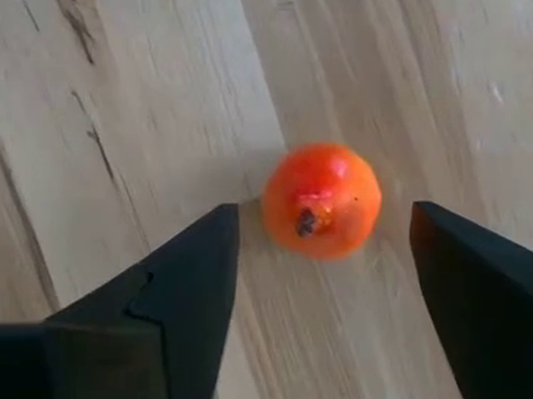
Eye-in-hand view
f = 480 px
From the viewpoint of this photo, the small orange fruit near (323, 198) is 118 millimetres away.
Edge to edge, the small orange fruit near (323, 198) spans 30 millimetres.
